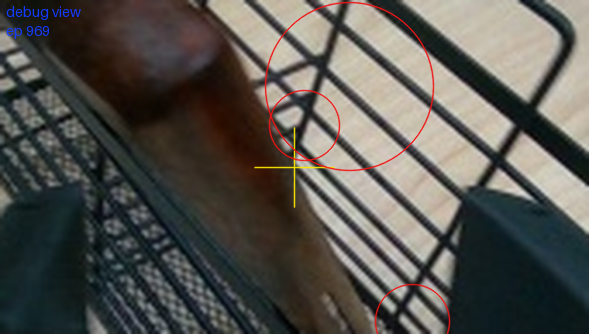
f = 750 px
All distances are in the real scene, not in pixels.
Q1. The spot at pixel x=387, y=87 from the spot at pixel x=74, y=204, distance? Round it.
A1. 11 in

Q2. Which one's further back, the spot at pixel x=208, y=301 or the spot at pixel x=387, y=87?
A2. The spot at pixel x=387, y=87

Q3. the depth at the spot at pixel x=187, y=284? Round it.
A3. 11 in

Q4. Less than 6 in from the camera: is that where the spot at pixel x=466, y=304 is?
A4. Yes

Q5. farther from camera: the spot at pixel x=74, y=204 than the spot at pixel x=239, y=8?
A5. No

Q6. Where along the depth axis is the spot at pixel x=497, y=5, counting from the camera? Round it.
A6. 17 in

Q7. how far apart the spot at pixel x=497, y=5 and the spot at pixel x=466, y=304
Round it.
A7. 14 in

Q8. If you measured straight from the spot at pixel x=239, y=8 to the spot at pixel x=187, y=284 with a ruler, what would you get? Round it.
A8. 6 in

